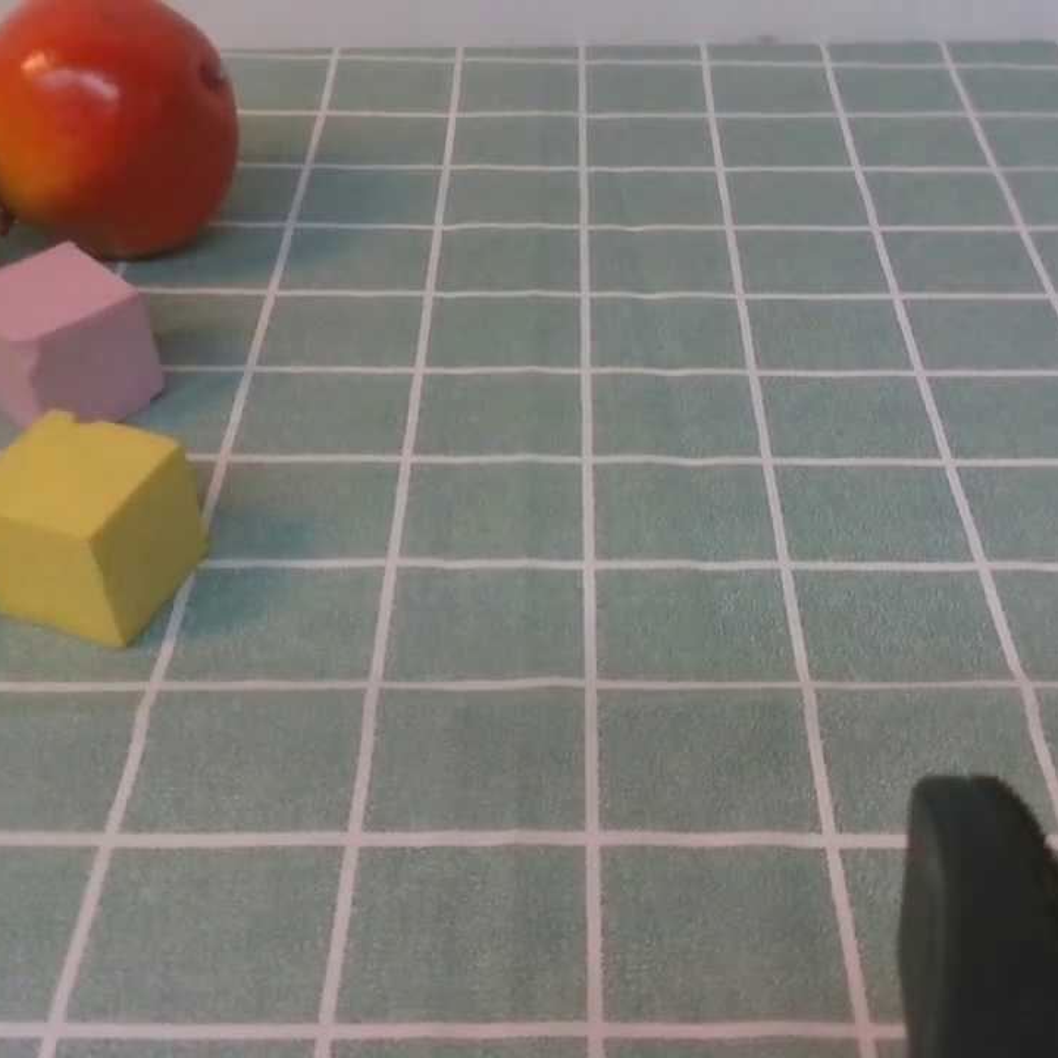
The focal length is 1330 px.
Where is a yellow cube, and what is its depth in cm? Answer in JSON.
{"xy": [83, 519], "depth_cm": 28.8}
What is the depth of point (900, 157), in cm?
47.8
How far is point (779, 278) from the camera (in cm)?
42.2
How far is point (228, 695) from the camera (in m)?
0.298
